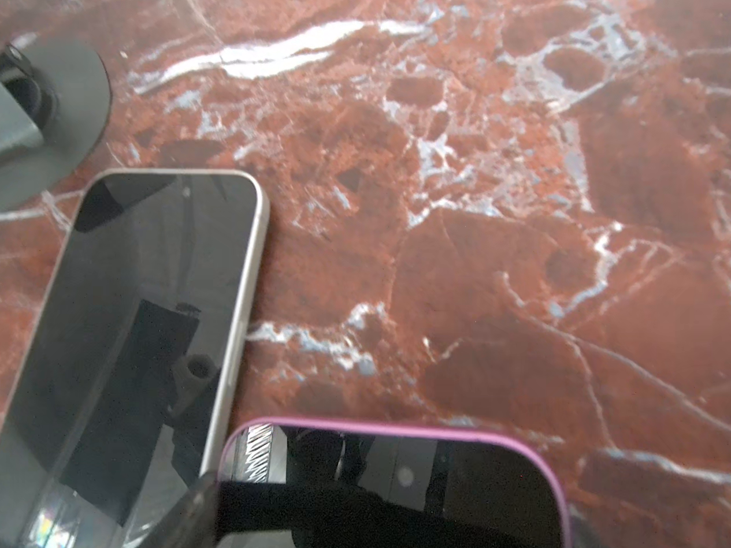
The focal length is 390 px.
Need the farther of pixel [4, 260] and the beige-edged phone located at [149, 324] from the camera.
pixel [4, 260]

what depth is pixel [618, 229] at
approx. 0.115 meters

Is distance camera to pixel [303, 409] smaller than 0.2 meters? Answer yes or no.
yes

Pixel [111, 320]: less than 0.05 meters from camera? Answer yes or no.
no

